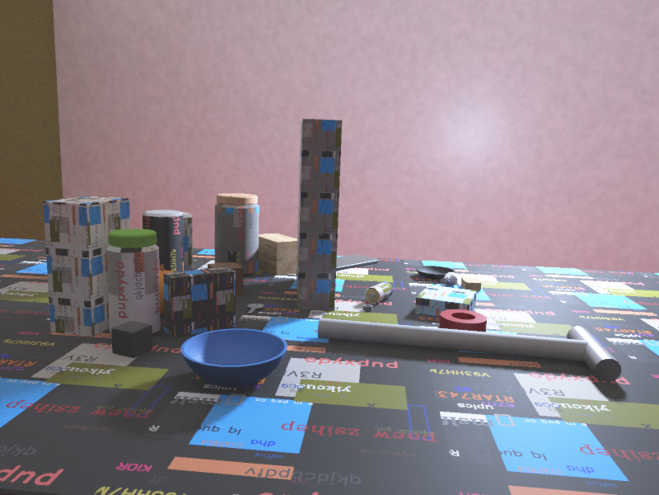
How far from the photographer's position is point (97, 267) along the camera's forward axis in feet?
2.138

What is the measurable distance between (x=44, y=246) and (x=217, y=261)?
484 mm

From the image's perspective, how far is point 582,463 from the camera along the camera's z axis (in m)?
0.421

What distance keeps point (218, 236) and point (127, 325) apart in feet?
1.255

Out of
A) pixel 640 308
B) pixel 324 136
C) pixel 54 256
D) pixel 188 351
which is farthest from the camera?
pixel 640 308

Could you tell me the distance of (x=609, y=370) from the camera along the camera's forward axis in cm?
57.5

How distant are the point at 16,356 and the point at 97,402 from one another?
163mm

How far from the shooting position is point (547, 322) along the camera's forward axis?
0.777 metres

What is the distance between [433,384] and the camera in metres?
0.554

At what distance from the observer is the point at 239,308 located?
793mm

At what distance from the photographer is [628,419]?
0.495 m

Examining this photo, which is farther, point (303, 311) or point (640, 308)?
point (640, 308)

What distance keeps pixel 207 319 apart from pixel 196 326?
0.016m

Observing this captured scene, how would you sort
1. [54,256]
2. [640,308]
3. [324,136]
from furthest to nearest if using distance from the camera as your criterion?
[640,308]
[324,136]
[54,256]

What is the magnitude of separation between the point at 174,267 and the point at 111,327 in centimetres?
26.1

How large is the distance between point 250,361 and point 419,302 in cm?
31.0

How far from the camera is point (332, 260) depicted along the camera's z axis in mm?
783

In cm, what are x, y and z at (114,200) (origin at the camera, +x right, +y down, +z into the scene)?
(-27.2, -5.9, 67.5)

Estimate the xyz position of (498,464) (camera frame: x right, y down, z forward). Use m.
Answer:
(0.132, 0.168, 0.415)

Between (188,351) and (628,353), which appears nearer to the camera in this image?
(188,351)

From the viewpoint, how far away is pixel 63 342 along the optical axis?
631mm

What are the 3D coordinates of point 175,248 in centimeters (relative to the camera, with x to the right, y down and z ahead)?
(-25.8, 0.2, 89.8)

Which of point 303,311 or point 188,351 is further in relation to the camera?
point 303,311
